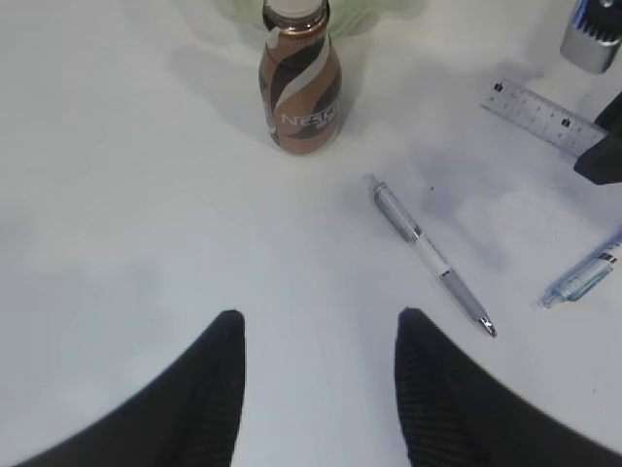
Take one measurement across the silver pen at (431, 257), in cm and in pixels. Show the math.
Real size ≈ 15.0 cm
Edge pixels: (367, 178), (495, 336)
Size in pixels = √((495 - 367)² + (336 - 178)²) = 203 px
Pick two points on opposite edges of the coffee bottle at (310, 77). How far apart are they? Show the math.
Real size ≈ 5.4 cm
Edge pixels: (259, 77), (341, 77)
Size in pixels = 341 - 259 = 82 px
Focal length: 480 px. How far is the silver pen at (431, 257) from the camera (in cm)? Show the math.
Depth = focal length · real size / size in pixels = 480 · 15.0 / 203 = 35.5 cm
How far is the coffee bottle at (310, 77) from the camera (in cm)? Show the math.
Depth = focal length · real size / size in pixels = 480 · 5.4 / 82 = 31.6 cm
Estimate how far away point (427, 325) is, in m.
0.108
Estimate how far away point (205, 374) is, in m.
0.087
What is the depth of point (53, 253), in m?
0.366
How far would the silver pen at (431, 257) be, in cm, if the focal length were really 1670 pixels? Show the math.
Depth = focal length · real size / size in pixels = 1670 · 15.0 / 203 = 123.4 cm
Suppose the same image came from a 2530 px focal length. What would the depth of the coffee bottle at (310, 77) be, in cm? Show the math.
Depth = focal length · real size / size in pixels = 2530 · 5.4 / 82 = 166.6 cm
